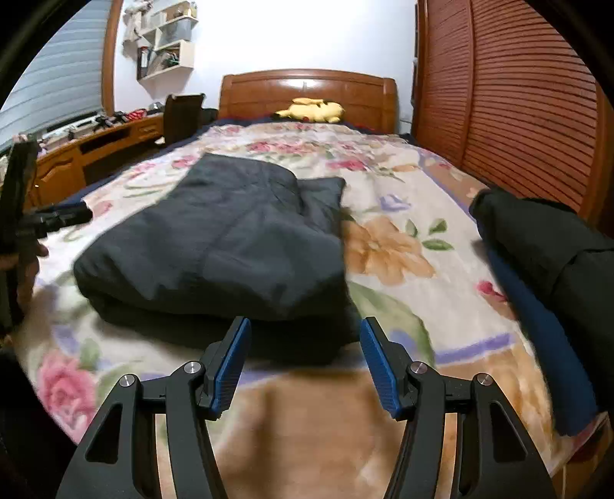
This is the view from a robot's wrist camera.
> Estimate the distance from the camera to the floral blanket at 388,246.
11.2 inches.
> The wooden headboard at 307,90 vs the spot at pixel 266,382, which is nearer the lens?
The spot at pixel 266,382.
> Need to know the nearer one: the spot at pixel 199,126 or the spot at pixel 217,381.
The spot at pixel 217,381.
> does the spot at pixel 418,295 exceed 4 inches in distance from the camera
Yes.
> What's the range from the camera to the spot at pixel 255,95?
61.8 inches.
